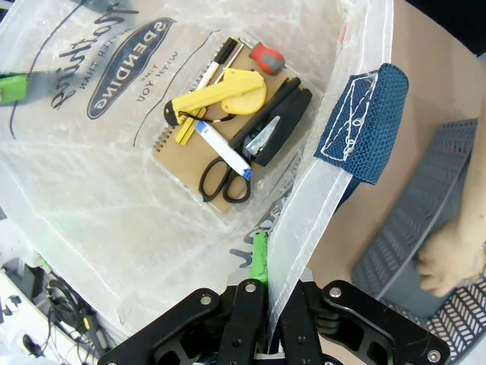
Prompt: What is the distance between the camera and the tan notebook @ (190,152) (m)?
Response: 0.28 m

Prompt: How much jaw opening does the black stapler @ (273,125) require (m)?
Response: 0.03 m

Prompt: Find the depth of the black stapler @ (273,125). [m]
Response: 0.24 m

